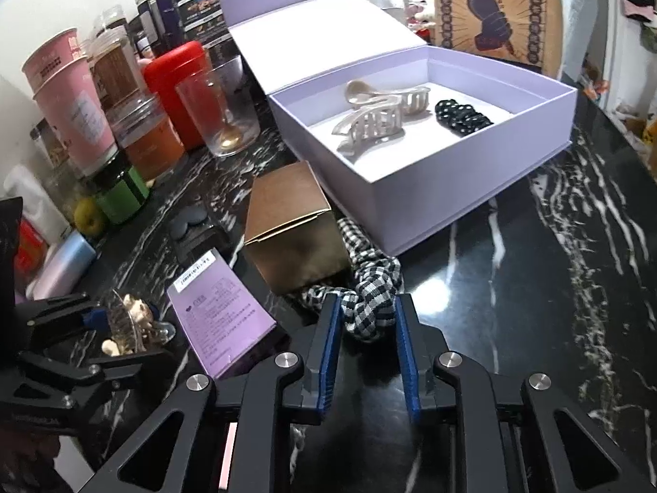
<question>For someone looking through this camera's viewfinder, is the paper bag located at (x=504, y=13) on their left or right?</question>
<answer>right</answer>
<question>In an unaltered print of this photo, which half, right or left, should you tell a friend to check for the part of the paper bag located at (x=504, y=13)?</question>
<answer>right</answer>
